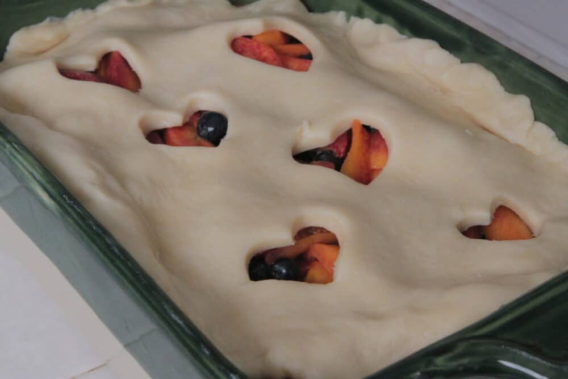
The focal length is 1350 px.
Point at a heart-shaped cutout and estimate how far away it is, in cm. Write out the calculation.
Position in the image: (351, 154)
Edge pixels: (295, 158), (388, 150)
Apparent size = sqrt((388 - 295)**2 + (158 - 150)**2) = 93 px
Real size ~ 3.9 cm
Depth = focal length * real size / apparent size = 1350 * 3.9 / 93 = 56.6 cm
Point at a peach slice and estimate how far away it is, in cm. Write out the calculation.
Position in the image: (299, 247)
Edge pixels: (264, 259), (334, 234)
Apparent size = sqrt((334 - 264)**2 + (259 - 234)**2) = 74 px
Real size ~ 2.9 cm
Depth = focal length * real size / apparent size = 1350 * 2.9 / 74 = 52.9 cm
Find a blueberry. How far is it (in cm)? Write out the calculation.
Position in the image: (212, 126)
Edge pixels: (208, 112), (216, 145)
Apparent size = sqrt((216 - 208)**2 + (145 - 112)**2) = 34 px
Real size ~ 1.4 cm
Depth = focal length * real size / apparent size = 1350 * 1.4 / 34 = 55.6 cm
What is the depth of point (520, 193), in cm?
54.6
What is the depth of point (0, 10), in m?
0.611
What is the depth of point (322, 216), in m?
0.526
